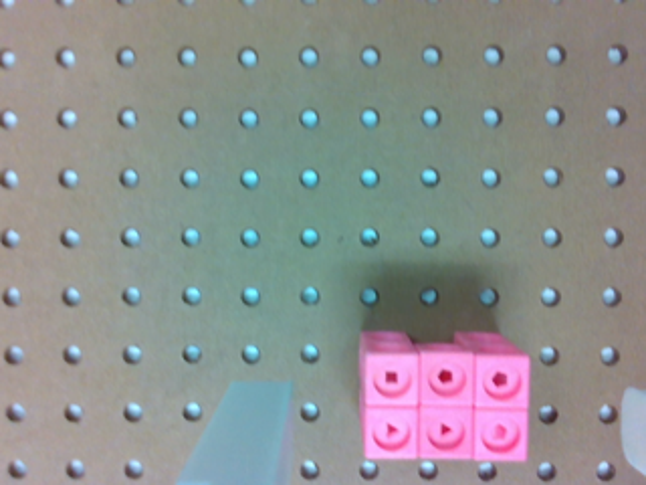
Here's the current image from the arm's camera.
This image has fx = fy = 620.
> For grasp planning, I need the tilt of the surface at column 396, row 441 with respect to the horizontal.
~9°
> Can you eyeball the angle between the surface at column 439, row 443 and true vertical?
~88°
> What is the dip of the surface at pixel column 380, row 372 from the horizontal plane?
~11°
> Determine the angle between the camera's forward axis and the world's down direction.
~3°
